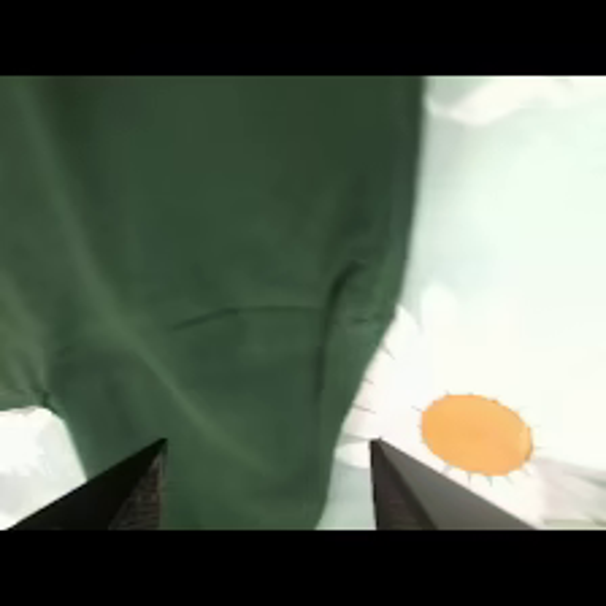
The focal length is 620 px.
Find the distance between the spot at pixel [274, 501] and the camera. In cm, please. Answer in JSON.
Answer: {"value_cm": 31.7}
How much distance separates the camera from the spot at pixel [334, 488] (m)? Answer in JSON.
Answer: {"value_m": 0.290}
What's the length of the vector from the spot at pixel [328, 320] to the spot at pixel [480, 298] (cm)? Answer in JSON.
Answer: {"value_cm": 5.4}
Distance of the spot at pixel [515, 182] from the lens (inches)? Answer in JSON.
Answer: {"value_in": 6.8}
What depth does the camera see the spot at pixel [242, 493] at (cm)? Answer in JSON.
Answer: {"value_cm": 32.5}
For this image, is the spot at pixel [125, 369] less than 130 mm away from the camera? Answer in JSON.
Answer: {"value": false}
